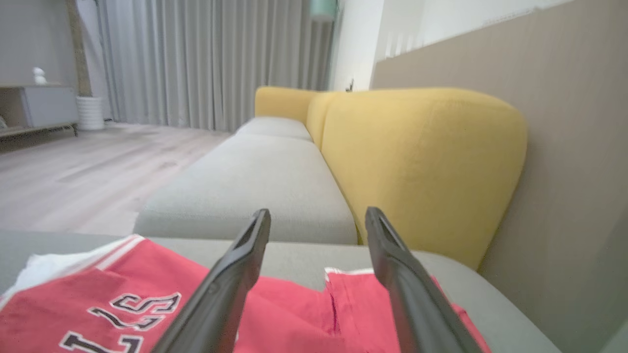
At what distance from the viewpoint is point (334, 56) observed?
301.1 cm

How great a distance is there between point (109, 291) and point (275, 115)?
269.7cm

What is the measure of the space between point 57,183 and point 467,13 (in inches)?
93.62

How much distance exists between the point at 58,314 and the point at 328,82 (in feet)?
11.406

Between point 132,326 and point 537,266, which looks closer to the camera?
point 132,326

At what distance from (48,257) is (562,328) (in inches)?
34.27

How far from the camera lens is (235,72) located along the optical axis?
317.3cm

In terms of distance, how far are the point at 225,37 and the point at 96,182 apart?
2.517 metres

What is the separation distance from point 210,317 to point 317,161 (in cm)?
102.6

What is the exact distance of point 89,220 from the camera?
1.048 m

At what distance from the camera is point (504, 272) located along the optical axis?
573mm

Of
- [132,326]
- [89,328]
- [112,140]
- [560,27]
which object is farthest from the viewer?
[112,140]

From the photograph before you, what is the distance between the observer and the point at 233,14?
9.639 feet

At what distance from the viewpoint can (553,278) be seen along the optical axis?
0.471m

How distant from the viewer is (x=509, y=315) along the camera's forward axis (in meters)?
0.352

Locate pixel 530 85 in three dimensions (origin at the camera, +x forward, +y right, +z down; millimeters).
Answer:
(551, 510, -262)

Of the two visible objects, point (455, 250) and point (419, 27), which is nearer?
point (455, 250)

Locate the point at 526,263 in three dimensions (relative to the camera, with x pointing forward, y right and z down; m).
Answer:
(0.527, 0.474, 0.150)

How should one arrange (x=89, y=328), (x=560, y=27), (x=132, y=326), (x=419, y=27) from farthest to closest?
1. (x=419, y=27)
2. (x=560, y=27)
3. (x=132, y=326)
4. (x=89, y=328)

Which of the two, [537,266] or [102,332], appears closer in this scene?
[102,332]

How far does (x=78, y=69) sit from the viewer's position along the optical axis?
2.396 metres

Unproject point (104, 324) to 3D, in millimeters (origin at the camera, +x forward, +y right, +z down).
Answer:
(220, -198, 122)

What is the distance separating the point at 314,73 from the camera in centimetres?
329.2
